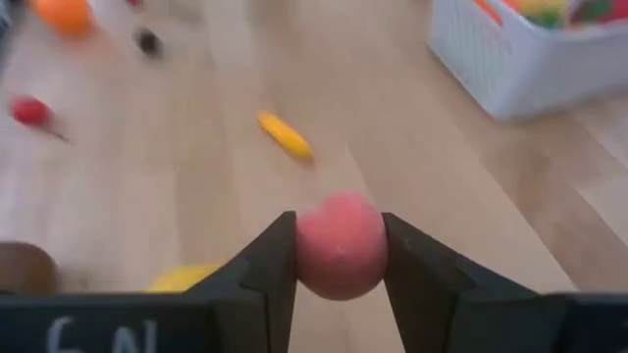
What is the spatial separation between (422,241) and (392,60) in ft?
0.94

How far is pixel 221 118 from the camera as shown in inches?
11.70

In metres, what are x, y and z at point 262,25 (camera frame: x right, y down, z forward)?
(-0.060, -0.175, 0.374)

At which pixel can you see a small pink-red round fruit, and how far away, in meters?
(340, 244), 0.093 meters

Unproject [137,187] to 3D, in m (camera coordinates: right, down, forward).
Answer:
(-0.144, 0.011, 0.259)

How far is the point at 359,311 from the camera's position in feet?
0.64

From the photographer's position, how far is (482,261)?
0.682 feet

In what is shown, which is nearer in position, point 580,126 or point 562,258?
point 562,258

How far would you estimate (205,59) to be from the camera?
34.7 cm

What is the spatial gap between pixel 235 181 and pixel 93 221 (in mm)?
113

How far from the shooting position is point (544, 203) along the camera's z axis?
0.23 meters

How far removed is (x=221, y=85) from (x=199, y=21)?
0.13 meters

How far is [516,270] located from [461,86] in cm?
17.5

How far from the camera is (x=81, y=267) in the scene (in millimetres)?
223

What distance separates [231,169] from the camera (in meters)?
0.26

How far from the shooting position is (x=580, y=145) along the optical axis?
0.26 meters

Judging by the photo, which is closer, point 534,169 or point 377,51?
point 534,169

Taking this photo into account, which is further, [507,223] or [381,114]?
[381,114]
